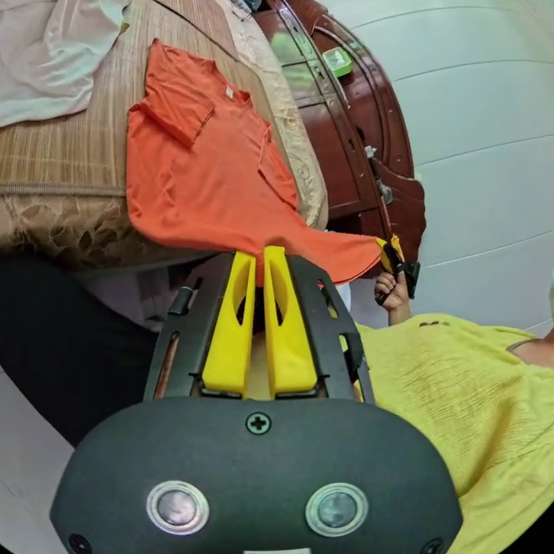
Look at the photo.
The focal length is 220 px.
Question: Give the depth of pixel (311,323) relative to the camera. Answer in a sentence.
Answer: Pixel (311,323) sits about 8.2 cm away.

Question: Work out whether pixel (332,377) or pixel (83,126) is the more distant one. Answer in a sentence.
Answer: I'd go with pixel (83,126).

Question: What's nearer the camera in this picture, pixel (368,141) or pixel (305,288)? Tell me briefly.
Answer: Pixel (305,288), by the look of it.

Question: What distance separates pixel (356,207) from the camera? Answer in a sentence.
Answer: Its depth is about 103.0 cm.

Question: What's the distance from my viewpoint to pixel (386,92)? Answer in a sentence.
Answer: The camera is 95.2 cm from pixel (386,92).

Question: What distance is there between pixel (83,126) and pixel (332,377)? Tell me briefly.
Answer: Around 39.5 cm.

